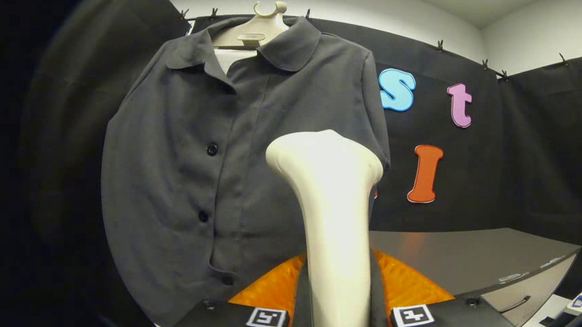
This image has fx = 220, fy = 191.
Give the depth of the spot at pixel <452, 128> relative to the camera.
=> 929 millimetres.
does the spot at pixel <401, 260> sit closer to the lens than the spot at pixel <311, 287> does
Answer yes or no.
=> No.
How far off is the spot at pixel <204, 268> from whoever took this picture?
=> 255 millimetres.
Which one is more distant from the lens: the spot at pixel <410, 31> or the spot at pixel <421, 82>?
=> The spot at pixel <410, 31>.
